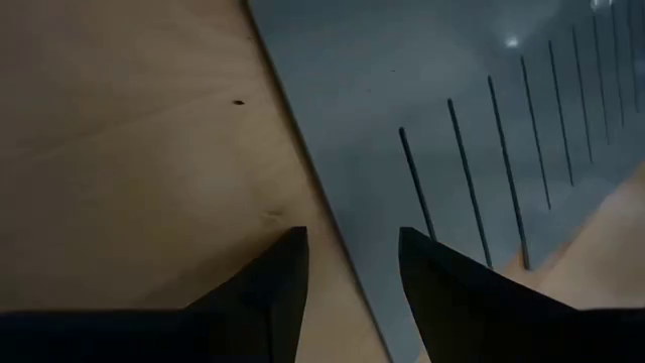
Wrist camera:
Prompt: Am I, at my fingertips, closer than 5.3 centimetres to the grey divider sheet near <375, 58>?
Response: No

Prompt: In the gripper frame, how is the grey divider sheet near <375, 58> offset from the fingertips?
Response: 0.9 centimetres to the right, 5.8 centimetres up, 3.5 centimetres forward

